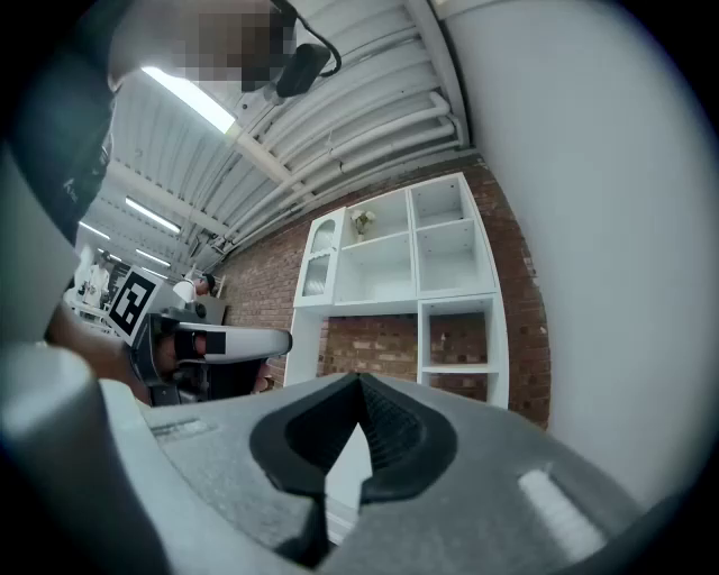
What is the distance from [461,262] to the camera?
0.847 m

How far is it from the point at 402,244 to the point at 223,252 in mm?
3887

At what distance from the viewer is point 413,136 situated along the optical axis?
1.079m

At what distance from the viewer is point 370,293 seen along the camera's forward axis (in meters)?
1.076

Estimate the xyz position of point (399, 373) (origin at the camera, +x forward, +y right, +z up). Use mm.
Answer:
(874, 211, -492)

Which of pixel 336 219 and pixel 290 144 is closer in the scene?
pixel 336 219

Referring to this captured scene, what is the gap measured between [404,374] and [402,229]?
0.893 meters

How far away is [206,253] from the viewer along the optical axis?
3281mm

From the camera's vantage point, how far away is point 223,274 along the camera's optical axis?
10.577 feet

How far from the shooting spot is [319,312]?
105.8 centimetres

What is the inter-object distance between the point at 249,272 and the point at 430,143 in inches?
111.26

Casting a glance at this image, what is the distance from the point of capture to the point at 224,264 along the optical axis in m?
3.461

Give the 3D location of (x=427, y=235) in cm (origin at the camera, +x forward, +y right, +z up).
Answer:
(77.8, 32.1, 24.5)

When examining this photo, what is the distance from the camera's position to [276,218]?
210.7 centimetres

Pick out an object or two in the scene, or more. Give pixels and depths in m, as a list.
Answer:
- small plant [362,220]: 1.037 m

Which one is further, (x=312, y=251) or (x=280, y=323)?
(x=280, y=323)

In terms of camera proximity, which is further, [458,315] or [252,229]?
[252,229]

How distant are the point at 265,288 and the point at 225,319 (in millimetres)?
1265
